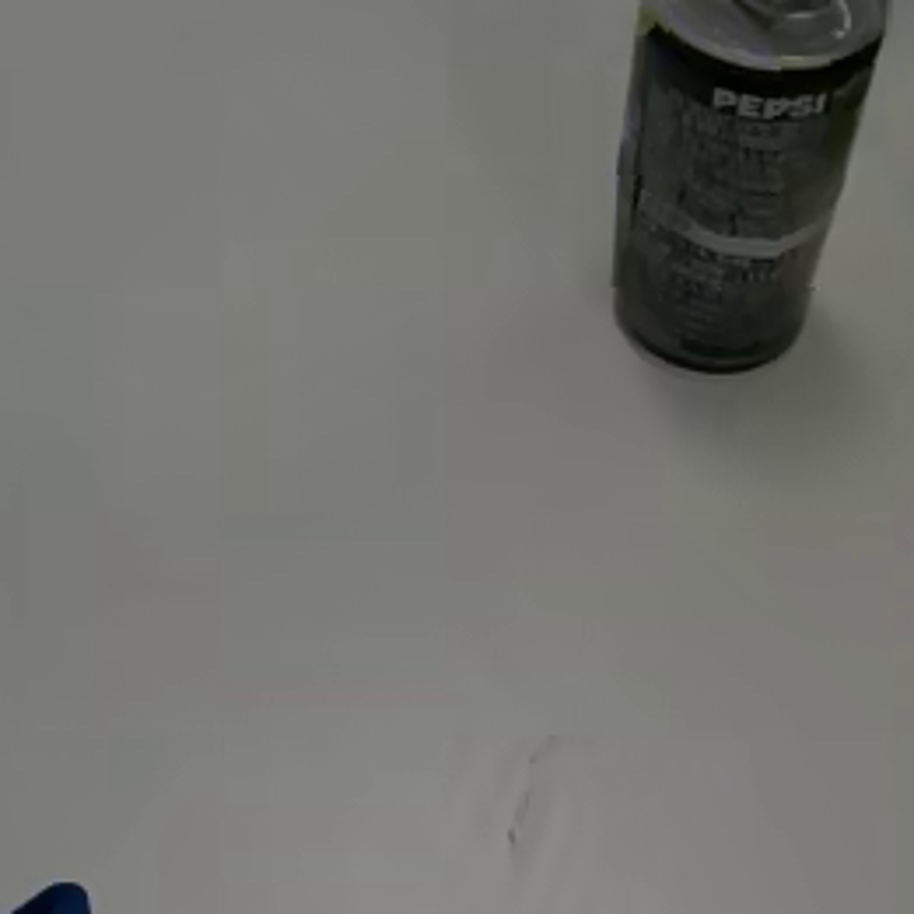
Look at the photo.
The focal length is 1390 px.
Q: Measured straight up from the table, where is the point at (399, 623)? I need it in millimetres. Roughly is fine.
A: ~0 millimeters
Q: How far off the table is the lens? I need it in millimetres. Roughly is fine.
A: ~270 millimeters
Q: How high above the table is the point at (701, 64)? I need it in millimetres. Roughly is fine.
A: ~93 millimeters
